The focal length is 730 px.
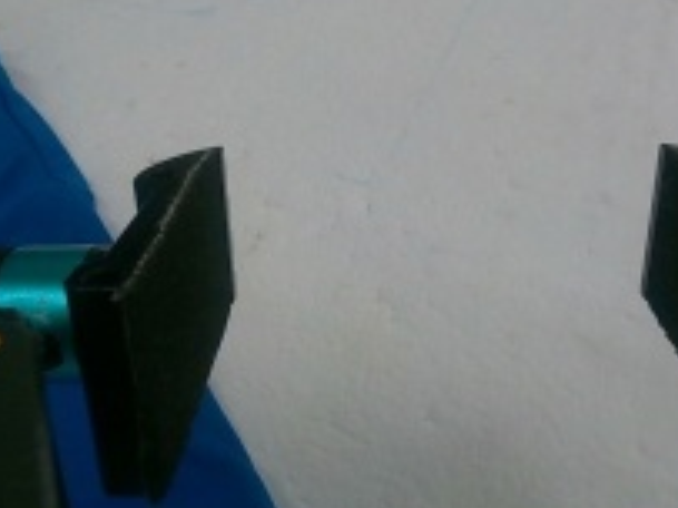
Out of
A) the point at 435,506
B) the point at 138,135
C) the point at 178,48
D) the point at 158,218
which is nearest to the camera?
the point at 158,218

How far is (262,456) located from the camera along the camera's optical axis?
155 millimetres

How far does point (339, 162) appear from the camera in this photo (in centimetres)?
20.2

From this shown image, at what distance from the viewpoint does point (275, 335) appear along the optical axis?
17.1 centimetres

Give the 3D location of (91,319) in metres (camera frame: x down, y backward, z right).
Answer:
(0.006, -0.074, -0.024)

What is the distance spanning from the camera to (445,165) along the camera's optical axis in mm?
198

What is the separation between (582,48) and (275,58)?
0.10 meters

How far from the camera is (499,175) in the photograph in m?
0.19

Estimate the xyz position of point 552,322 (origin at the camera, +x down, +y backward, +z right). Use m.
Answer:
(0.015, -0.165, 0.049)

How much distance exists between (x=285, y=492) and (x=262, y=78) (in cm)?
13.0

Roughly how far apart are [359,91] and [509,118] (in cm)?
4.6

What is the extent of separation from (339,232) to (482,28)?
94 millimetres

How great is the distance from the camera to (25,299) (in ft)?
0.26

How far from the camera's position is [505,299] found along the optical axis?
0.17 metres

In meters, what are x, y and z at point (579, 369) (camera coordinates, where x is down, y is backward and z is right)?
(0.025, -0.158, 0.053)

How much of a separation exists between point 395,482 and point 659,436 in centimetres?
5.4

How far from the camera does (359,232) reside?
187 mm

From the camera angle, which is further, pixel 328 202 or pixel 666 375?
pixel 328 202

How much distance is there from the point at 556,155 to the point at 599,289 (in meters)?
0.04

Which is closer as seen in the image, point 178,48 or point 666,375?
point 666,375

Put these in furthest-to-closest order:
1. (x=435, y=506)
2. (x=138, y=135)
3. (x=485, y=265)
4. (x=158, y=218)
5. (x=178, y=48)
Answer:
(x=178, y=48) > (x=138, y=135) > (x=485, y=265) > (x=435, y=506) > (x=158, y=218)

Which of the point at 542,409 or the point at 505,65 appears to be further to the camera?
the point at 505,65

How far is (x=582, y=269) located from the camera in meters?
0.17
